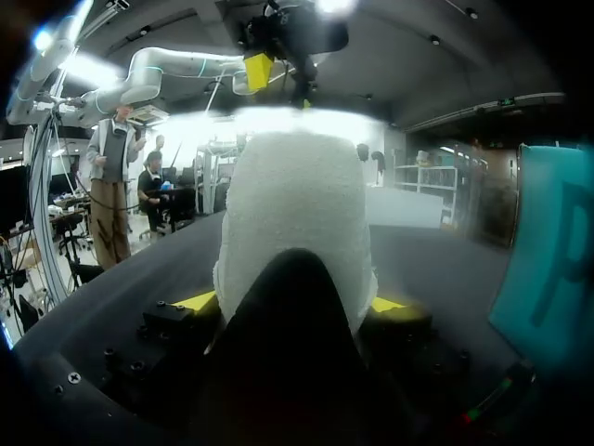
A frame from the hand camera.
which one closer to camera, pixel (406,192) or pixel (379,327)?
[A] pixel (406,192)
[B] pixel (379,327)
[B]
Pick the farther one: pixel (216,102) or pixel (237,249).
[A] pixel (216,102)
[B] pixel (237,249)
[A]
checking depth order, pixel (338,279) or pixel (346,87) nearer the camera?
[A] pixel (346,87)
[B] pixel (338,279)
[B]
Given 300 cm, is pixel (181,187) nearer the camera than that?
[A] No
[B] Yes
[B]
